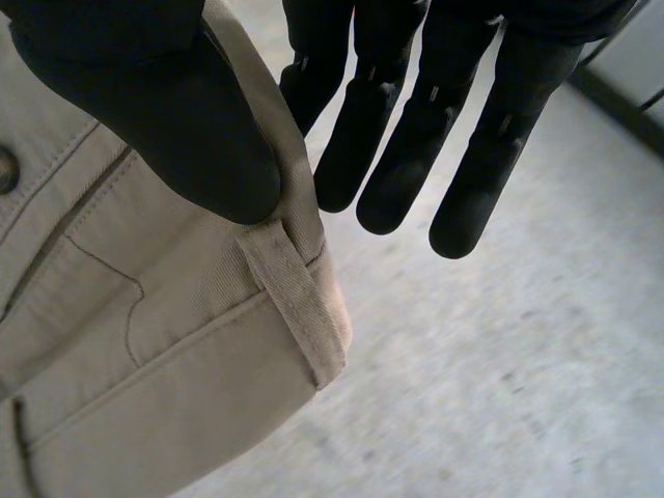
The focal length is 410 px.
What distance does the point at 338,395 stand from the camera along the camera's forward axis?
536 mm

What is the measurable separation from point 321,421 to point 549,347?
1.384 ft

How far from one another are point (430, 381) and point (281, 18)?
82.3 centimetres

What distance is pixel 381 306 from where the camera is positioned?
0.62 m

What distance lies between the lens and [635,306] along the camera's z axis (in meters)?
0.80

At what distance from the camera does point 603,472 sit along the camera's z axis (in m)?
0.60

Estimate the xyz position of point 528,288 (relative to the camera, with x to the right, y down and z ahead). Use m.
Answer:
(0.363, 0.079, 0.738)

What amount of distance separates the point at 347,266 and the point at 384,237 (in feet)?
0.31

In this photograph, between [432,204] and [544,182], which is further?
[544,182]

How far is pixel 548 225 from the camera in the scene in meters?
0.84

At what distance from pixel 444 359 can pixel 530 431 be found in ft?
0.53

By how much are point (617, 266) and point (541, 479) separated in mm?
506

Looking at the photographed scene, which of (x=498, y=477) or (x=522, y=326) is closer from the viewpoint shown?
(x=498, y=477)

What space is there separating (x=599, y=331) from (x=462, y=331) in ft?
0.98

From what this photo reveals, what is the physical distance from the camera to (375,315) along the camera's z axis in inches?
24.13

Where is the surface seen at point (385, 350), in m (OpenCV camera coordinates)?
(0.082, 0.151, 0.590)

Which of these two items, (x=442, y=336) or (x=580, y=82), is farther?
(x=580, y=82)

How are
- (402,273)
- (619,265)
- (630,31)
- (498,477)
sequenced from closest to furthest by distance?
(498,477) → (402,273) → (619,265) → (630,31)

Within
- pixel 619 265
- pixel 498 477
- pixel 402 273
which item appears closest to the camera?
pixel 498 477

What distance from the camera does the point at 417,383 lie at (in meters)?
0.58

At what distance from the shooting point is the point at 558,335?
70.5cm

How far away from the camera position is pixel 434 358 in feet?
1.99

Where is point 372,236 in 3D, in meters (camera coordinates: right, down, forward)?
(0.074, -0.016, 0.684)
